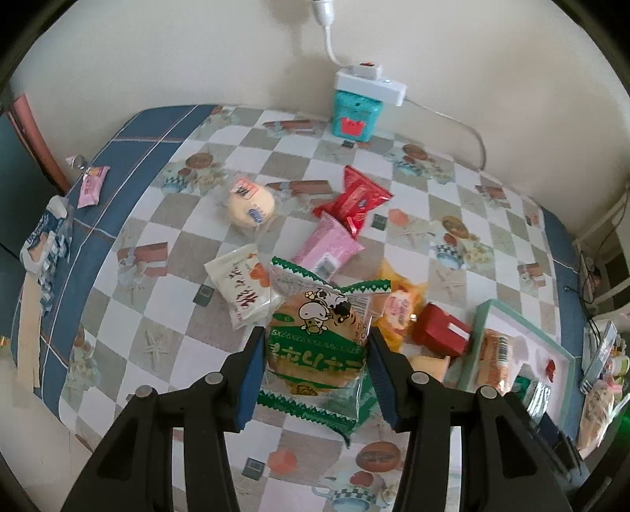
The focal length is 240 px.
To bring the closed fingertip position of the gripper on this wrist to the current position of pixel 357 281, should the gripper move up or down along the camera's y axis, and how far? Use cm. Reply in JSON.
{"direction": "up", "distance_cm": 2.3}

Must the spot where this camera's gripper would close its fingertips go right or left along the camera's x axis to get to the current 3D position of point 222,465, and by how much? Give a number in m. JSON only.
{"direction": "left", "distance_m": 0.022}

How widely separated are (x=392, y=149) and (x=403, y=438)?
453 millimetres

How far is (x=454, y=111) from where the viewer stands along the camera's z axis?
1.069ft

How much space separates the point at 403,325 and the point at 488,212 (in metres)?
0.32

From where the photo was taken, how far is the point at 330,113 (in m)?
0.41

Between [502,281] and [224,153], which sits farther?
[224,153]

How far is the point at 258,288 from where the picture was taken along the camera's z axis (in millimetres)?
246

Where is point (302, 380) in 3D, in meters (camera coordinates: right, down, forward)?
(-0.005, 0.050, 0.102)

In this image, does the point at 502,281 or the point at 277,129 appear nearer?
the point at 502,281

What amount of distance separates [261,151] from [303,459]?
43.0cm

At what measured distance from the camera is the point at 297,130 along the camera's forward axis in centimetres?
39.2

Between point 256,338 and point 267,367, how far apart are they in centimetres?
1.6

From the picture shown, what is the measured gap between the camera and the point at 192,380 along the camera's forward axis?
0.709 feet

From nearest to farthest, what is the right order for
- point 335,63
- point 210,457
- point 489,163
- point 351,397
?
point 210,457
point 351,397
point 335,63
point 489,163

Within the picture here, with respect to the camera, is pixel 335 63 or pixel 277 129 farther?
pixel 277 129

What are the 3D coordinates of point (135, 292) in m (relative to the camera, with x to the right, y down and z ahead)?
(-0.228, 0.028, 0.246)

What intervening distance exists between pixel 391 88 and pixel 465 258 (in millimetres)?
288

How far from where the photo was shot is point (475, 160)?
0.40 meters

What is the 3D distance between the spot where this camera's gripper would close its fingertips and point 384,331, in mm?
109

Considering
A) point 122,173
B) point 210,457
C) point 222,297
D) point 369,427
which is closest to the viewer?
point 210,457

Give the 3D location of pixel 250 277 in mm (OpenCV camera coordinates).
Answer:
(-68, 7, 251)

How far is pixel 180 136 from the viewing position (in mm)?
370

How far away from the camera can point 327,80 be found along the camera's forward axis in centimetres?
34.7

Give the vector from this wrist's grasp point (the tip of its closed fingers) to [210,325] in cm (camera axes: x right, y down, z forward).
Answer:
(-11.3, 2.5, 11.3)

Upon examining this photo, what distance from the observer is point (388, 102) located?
30.7cm

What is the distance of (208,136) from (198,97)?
174 millimetres
